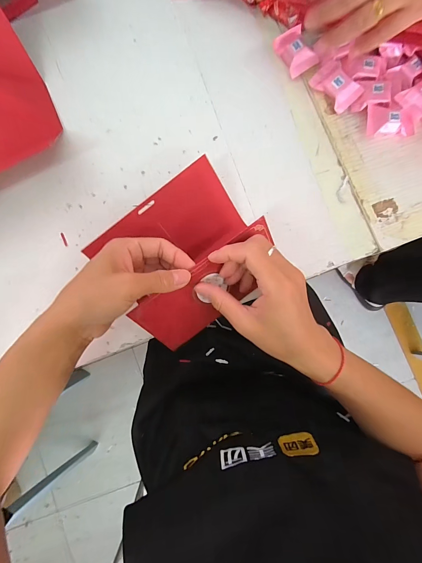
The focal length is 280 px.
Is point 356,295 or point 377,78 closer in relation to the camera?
point 377,78

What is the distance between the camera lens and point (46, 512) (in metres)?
1.068

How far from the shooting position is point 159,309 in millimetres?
273

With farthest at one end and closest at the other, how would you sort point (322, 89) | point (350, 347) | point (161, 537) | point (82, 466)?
point (82, 466), point (350, 347), point (322, 89), point (161, 537)

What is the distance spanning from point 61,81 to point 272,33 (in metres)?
0.271

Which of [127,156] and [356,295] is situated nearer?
[127,156]

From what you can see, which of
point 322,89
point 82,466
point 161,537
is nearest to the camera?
point 161,537

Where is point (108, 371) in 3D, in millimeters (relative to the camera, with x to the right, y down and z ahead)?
(-406, 359, 1124)

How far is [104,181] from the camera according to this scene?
34.6cm

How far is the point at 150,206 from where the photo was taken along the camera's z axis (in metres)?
0.282

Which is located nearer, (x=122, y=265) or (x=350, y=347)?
(x=122, y=265)

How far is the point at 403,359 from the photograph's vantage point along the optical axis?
1.012 m

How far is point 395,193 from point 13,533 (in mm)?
1587

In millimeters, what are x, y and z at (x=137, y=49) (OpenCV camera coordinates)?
(-94, -296, 360)

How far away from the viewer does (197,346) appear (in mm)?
449

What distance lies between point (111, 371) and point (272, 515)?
3.410 feet

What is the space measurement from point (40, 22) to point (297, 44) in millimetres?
332

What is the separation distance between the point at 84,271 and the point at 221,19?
357mm

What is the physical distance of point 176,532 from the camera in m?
0.211

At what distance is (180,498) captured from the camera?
234 millimetres

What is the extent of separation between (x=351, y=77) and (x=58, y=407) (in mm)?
1301

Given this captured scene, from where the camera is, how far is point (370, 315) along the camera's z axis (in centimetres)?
102.4

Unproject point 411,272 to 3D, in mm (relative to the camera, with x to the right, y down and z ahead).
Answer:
(546, -23, 770)
